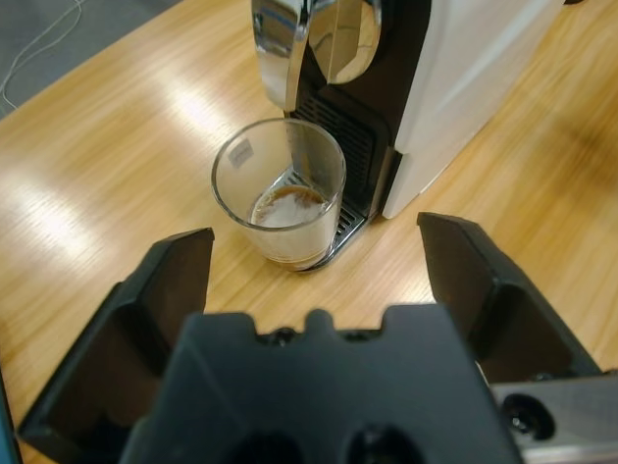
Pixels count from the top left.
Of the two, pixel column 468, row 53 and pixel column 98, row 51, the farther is pixel column 98, row 51.
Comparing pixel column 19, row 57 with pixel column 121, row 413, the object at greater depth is pixel column 19, row 57.
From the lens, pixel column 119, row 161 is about 12.0 inches away.
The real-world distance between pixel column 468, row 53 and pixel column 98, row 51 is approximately 81.9 inches.
